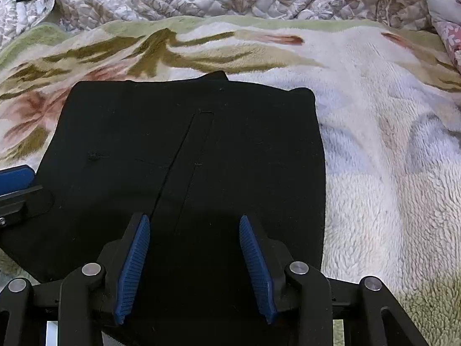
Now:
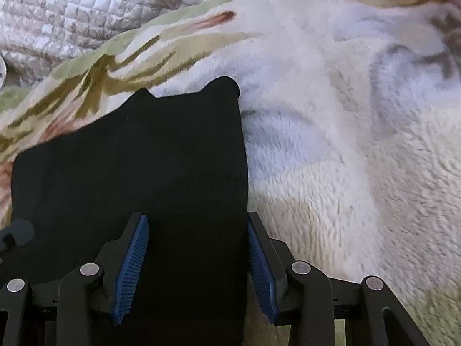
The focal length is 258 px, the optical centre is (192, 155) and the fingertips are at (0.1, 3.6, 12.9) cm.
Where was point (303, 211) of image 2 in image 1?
[359, 204]
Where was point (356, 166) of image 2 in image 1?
[390, 187]
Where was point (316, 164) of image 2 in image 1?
[366, 176]
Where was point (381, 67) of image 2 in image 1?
[420, 125]
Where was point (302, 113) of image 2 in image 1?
[357, 139]
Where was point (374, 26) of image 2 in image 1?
[420, 95]
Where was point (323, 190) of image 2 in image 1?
[371, 194]
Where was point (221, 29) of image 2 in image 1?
[294, 50]
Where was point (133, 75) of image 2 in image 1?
[199, 57]
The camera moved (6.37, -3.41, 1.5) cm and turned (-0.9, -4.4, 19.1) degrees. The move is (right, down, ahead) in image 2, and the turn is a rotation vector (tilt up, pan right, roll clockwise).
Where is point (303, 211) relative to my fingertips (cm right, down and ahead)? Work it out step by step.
Match in image 1: (359, 204)
Lens distortion: too large to triangulate
Depth by eye ≈ 11.0 cm
Right of the camera ≈ 5.2 cm
Down from the camera ≈ 2.6 cm
From the fingertips = (right, down, depth) − fingertips = (5.2, 2.6, 11.0) − (0.1, 3.6, 12.9) = (5.1, -1.0, -1.9) cm
Would closing now pinch that exact spot? no
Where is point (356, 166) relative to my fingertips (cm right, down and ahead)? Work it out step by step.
Match in image 1: (390, 187)
Lens distortion: too large to triangulate
Depth by eye ≈ 11.4 cm
Right of the camera ≈ 8.5 cm
Down from the camera ≈ 0.6 cm
From the fingertips = (right, down, depth) − fingertips = (8.5, 0.6, 11.4) − (0.1, 3.6, 12.9) = (8.4, -3.0, -1.5) cm
Would closing now pinch that exact spot? no
